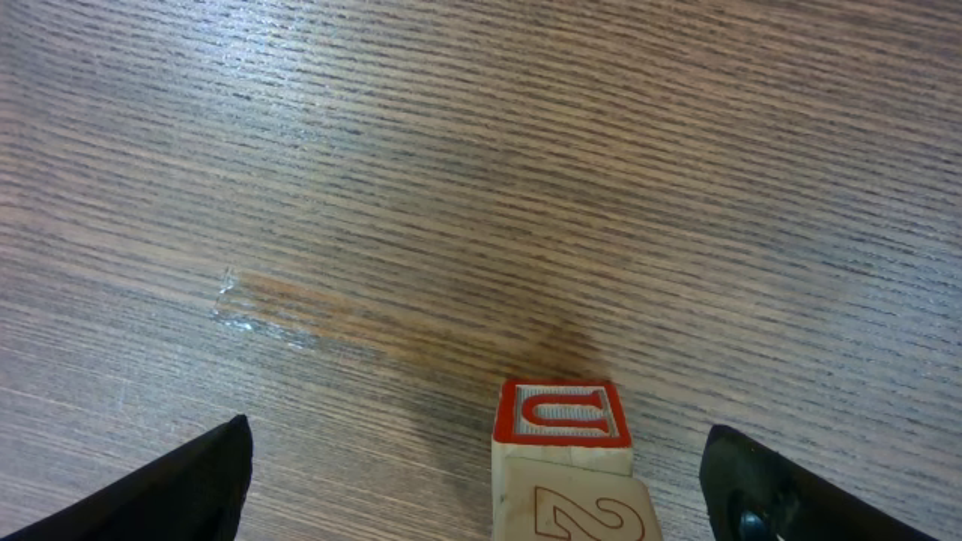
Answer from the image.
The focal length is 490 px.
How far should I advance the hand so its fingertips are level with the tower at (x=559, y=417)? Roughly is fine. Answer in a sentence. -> The axial distance from the jaws to the tower at (x=559, y=417) is 2 centimetres.
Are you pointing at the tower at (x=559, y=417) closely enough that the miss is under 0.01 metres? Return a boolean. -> false
